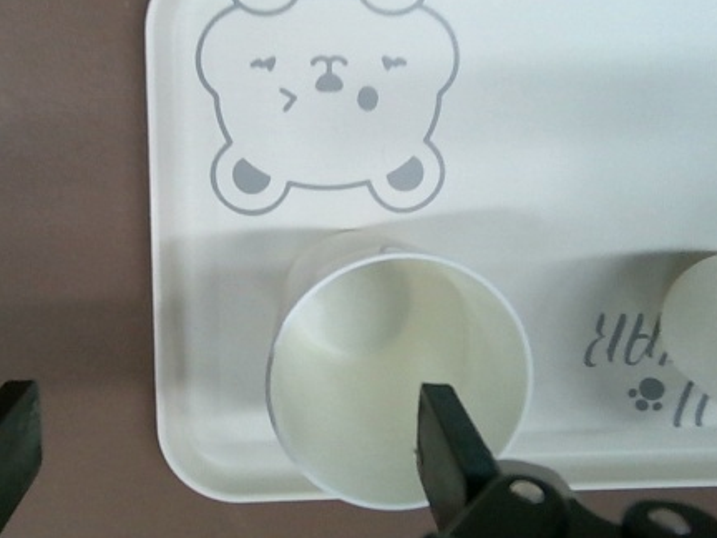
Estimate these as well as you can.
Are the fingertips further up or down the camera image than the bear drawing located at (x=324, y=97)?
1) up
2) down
2
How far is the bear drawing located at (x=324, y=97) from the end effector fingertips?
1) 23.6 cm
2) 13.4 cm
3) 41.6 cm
2
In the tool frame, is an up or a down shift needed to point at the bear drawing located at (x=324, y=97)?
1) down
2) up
2
